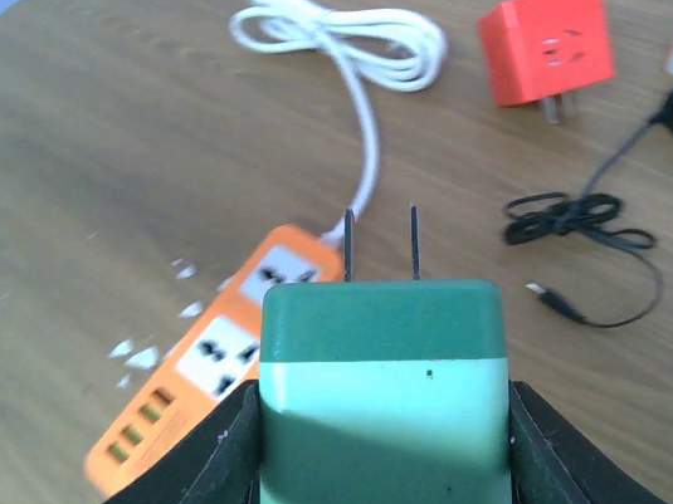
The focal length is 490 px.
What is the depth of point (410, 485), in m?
0.074
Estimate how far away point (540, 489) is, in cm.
7.4
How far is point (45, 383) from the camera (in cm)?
29.2
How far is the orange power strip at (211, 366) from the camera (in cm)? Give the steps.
Real span ~ 16.0 cm
Endpoints: (105, 493), (319, 239)
Apparent span = sqrt((319 - 105)**2 + (493 - 239)**2) = 332 px
Distance from the camera = focal length * real span / apparent span = 490 * 16.0 / 332 = 23.6 cm
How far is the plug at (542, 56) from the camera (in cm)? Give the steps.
Real span ~ 7.3 cm
Endpoints: (489, 69), (610, 41)
Apparent span = sqrt((610 - 489)**2 + (69 - 41)**2) = 124 px
Distance from the camera = focal length * real span / apparent span = 490 * 7.3 / 124 = 28.8 cm
